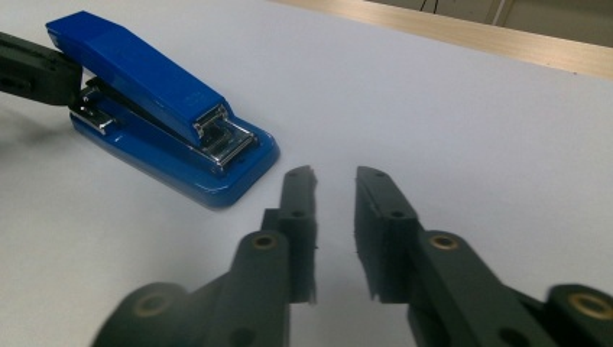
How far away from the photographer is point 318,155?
168 mm

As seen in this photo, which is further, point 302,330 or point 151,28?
point 151,28

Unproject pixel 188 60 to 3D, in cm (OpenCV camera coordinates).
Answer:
(-9.2, -8.8, 24.5)

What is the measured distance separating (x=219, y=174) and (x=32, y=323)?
0.09 m

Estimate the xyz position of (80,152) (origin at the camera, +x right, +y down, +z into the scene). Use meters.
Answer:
(-0.129, -0.012, 0.179)

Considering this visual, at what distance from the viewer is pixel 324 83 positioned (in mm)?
214

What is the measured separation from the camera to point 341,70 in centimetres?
22.4

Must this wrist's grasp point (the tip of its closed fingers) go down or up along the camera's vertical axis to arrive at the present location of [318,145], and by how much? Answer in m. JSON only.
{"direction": "up", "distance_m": 0.022}

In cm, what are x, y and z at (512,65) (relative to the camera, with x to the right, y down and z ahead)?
(14.5, -7.5, 21.8)

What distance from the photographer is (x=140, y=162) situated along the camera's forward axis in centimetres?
16.1

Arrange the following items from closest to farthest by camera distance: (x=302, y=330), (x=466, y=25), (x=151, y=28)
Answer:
(x=302, y=330), (x=151, y=28), (x=466, y=25)

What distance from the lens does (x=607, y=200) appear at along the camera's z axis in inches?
5.53

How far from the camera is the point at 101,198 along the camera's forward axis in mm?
155

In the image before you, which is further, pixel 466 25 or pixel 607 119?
pixel 466 25

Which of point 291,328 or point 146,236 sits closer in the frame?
point 291,328

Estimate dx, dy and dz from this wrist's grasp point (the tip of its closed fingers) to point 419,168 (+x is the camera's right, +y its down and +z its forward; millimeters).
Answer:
(49, -9, 47)

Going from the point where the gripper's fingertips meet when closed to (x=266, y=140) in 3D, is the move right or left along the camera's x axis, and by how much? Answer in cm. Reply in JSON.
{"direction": "left", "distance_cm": 2.9}

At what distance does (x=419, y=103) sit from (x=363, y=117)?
0.04m

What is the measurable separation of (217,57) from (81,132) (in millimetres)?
110

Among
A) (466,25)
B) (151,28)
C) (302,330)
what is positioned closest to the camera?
(302,330)

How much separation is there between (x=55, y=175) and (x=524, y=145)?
251mm

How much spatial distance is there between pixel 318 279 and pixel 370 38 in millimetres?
204

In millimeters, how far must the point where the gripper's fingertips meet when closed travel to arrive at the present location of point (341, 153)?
59

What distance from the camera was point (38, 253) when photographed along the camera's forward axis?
0.14 meters

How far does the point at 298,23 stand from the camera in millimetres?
278

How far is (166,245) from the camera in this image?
137mm

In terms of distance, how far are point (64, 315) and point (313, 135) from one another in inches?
5.38
